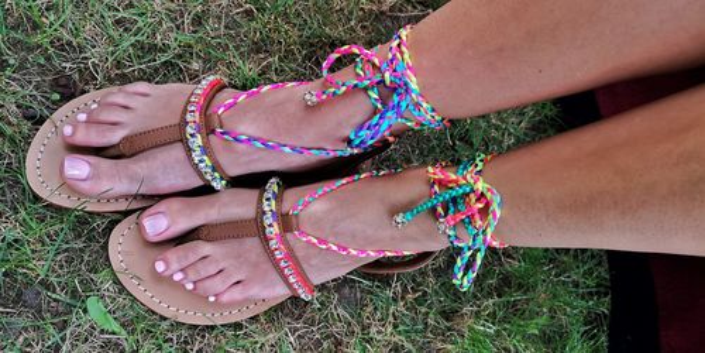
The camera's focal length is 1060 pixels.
Q1. Before I do anything, I need to know how wide the leather sandal @ (152, 139) is. (Unit: mm)
A1. 81 millimeters

Q2. How long is it, the leather sandal @ (152, 139), in mm?
A2. 244 millimeters

Q3. Work out how long the sandal @ (212, 123) is. (Unit: mm)
A3. 266 millimeters

